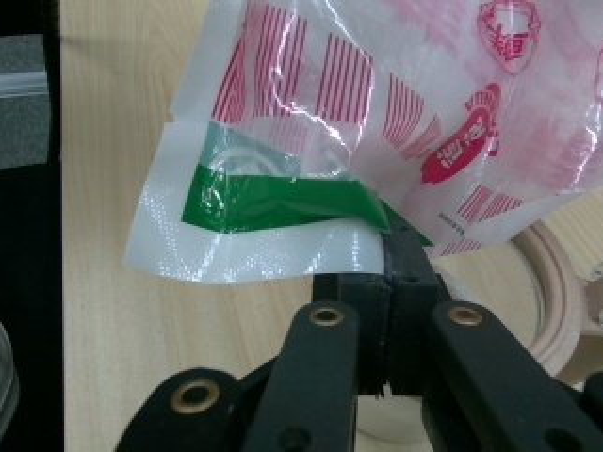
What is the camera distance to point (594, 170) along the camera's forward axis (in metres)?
0.128

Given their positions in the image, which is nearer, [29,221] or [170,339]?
[170,339]

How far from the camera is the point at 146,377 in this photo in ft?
0.632

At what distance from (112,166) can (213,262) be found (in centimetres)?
19.7

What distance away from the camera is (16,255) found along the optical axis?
302 mm

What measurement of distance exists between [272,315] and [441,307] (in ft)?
0.480

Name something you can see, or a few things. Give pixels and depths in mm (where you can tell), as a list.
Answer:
- bag (428, 113)
- green strip (287, 202): 96 mm

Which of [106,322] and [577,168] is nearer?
[577,168]

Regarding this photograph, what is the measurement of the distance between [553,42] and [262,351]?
0.173 meters

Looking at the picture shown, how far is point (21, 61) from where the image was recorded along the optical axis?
1.190 metres

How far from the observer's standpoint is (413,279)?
8.1 cm

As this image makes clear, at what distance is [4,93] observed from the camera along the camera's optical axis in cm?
113.0

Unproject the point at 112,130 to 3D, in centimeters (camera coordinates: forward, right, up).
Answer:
(28.0, -12.4, 6.3)

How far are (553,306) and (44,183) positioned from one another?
0.368 metres

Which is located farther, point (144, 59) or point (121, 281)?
point (144, 59)

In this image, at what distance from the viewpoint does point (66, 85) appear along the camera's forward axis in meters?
0.304

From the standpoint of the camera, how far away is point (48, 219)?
324mm

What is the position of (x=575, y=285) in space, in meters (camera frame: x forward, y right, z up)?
(0.124, 0.088, -0.019)
